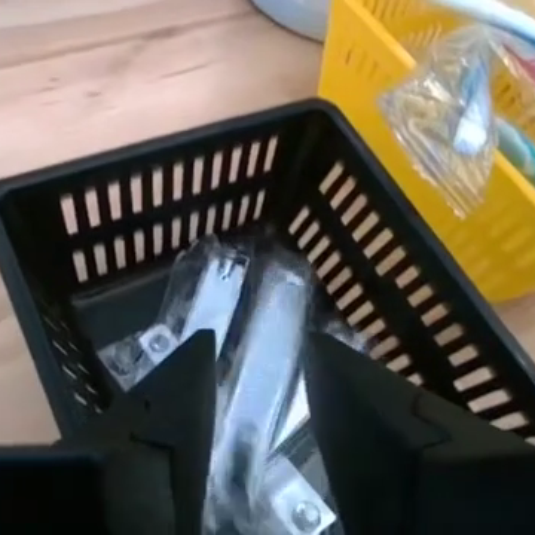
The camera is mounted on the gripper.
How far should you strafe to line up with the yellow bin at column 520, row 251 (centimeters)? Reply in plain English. For the fingers to line up with the yellow bin at column 520, row 251, the hand should shift 9.4 cm right.
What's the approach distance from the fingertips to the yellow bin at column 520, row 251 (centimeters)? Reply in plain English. In the gripper's forward direction, the gap from the tips to the yellow bin at column 520, row 251 measures 6.2 cm.
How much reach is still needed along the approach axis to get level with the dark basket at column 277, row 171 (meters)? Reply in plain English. Along where the gripper points, the separation between its tips and the dark basket at column 277, row 171 is 0.074 m.
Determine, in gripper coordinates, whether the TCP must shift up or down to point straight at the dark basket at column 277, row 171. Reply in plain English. To aim directly at the dark basket at column 277, row 171, the end effector must shift, in its own frame, up.
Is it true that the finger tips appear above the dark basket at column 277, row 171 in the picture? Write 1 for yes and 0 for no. 0.
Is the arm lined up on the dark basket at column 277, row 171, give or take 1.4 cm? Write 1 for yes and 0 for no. 0
